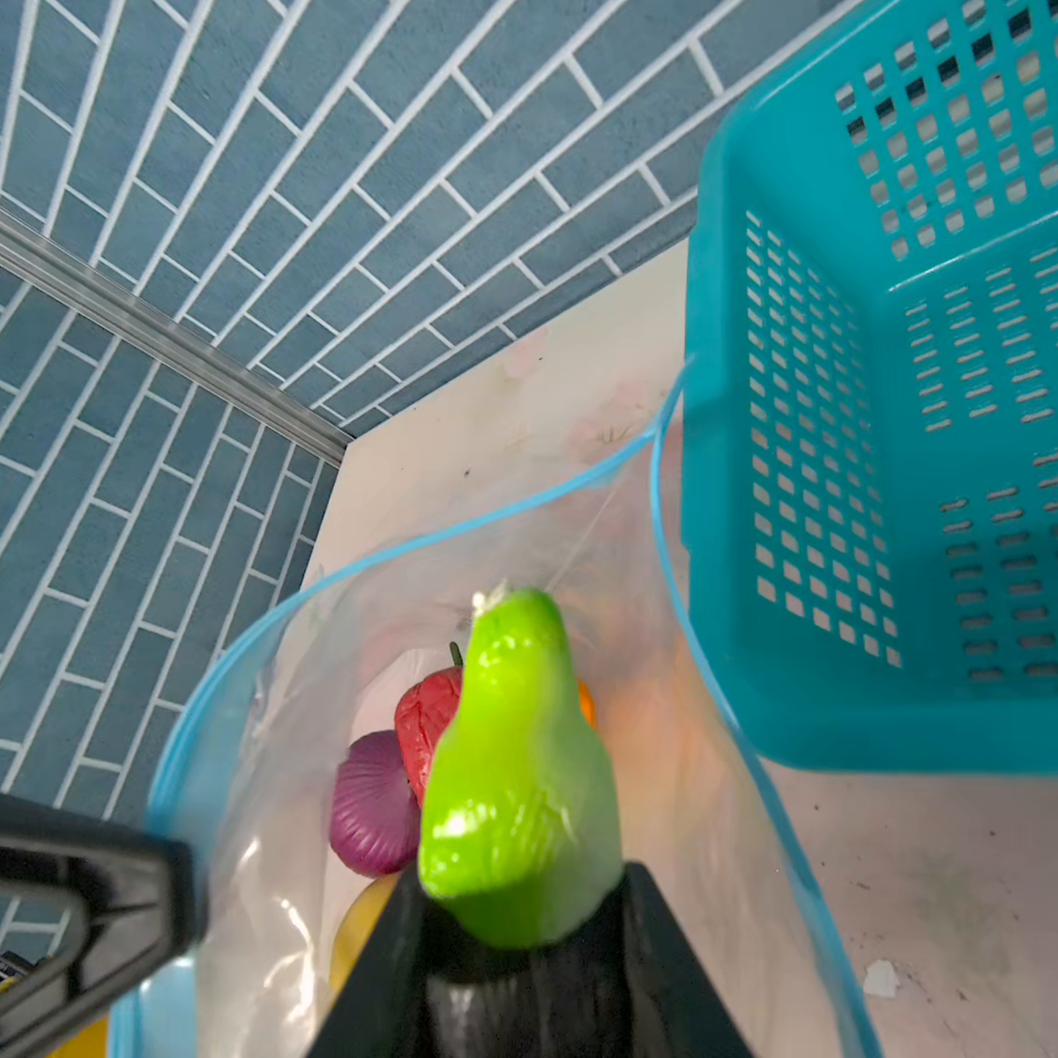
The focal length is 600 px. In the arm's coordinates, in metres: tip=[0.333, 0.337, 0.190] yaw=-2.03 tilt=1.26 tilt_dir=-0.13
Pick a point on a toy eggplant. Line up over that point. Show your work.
Toy eggplant: at (517, 778)
Where the gripper would land: (893, 967)
Offset right in the image ≈ 0.021 m, ignoring height (the point only appears left of the landing spot because of the viewpoint)
Offset up in the image ≈ 0.008 m
Image right, in the arm's axes = (cos(yaw), sin(yaw)) = (cos(-2.03), sin(-2.03)) = (-0.443, -0.896)
Image up, in the arm's axes = (-sin(yaw), cos(yaw)) = (0.896, -0.443)
Move = offset right × image right + offset up × image up = 0.021 × (-0.443, -0.896) + 0.008 × (0.896, -0.443) = (-0.002, -0.022) m
Goal = tip + move = (0.333, 0.337) + (-0.002, -0.022) = (0.331, 0.315) m
Distance to move = √((-0.002)² + (-0.022)²) = 0.022 m
Already lined up (within 0.02 m)? 0.022 ≥ 0.02, so no
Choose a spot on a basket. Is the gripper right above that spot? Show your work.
Basket: at (1031, 733)
Where the gripper would land: (893, 967)
Offset right in the image ≈ 0.068 m
Offset up in the image ≈ 0.026 m
Image right, in the arm's axes = (cos(yaw), sin(yaw)) = (cos(-2.03), sin(-2.03)) = (-0.443, -0.896)
Image up, in the arm's axes = (-sin(yaw), cos(yaw)) = (0.896, -0.443)
Move = offset right × image right + offset up × image up = 0.068 × (-0.443, -0.896) + 0.026 × (0.896, -0.443) = (-0.007, -0.072) m
Goal = tip + move = (0.333, 0.337) + (-0.007, -0.072) = (0.326, 0.265) m
Distance to move = √((-0.007)² + (-0.072)²) = 0.072 m
Lined up (within 0.02 m)? 0.072 ≥ 0.02, so no
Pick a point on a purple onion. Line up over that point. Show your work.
Purple onion: at (376, 805)
Where the gripper would land: (893, 967)
Offset right in the image ≈ -0.217 m
Offset up in the image ≈ 0.079 m
Image right, in the arm's axes = (cos(yaw), sin(yaw)) = (cos(-2.03), sin(-2.03)) = (-0.443, -0.896)
Image up, in the arm's axes = (-sin(yaw), cos(yaw)) = (0.896, -0.443)
Move = offset right × image right + offset up × image up = -0.217 × (-0.443, -0.896) + 0.079 × (0.896, -0.443) = (0.167, 0.159) m
Goal = tip + move = (0.333, 0.337) + (0.167, 0.159) = (0.500, 0.496) m
Distance to move = √(0.167² + 0.159²) = 0.231 m
Already lined up (within 0.02 m)? 0.231 ≥ 0.02, so no
